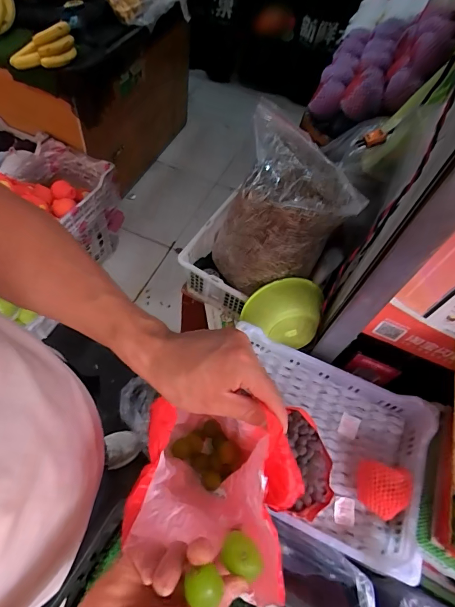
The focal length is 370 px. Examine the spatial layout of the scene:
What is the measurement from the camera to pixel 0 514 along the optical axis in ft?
0.86

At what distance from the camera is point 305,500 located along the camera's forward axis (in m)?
0.70

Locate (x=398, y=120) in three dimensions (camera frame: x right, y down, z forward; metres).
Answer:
(0.359, -0.386, 0.779)

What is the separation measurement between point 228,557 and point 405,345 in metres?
0.63

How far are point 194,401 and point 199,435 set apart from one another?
324 mm

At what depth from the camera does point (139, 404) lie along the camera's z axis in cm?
139.4

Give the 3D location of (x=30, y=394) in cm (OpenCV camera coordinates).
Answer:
(-16.4, 7.5, 30.2)

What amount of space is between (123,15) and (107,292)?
1676mm

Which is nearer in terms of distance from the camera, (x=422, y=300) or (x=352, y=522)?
(x=422, y=300)

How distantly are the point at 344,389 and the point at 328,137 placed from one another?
0.63m

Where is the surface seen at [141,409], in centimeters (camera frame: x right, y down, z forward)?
(-32.2, 39.1, 137.0)

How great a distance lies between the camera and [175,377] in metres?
0.31

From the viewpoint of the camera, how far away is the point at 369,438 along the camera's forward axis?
0.84 meters

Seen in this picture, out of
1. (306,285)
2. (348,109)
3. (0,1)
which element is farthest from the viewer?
(0,1)

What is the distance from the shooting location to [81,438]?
0.36 metres

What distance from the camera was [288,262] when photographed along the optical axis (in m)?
0.81

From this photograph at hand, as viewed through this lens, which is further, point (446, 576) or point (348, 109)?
point (348, 109)

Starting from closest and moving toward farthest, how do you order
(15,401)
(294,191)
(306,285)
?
(15,401) < (294,191) < (306,285)

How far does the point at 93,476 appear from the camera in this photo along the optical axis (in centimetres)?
37.6

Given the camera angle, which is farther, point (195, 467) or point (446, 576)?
point (446, 576)

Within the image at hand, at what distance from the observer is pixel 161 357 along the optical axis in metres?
0.31

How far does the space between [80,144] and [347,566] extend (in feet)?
5.96

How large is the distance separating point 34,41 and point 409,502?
1.69 metres
